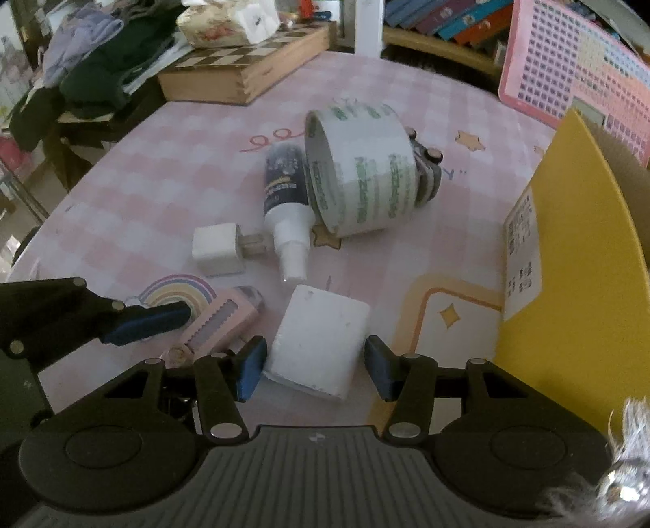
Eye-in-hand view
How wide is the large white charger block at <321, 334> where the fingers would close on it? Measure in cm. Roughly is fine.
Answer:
4
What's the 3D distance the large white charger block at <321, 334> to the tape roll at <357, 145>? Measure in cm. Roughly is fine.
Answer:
9
